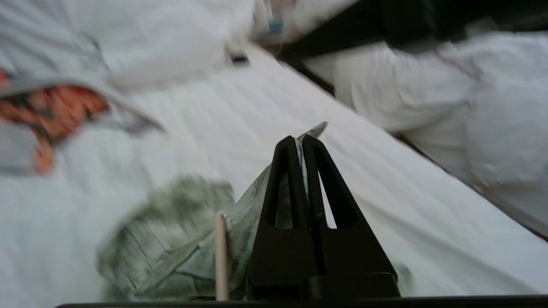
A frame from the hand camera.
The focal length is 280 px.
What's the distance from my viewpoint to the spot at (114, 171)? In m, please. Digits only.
0.536
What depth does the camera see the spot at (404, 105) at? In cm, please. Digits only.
98.6
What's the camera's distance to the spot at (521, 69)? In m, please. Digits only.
0.882
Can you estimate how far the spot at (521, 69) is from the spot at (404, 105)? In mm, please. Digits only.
360
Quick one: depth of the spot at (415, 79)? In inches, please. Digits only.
37.6
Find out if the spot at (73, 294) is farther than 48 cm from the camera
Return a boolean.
false
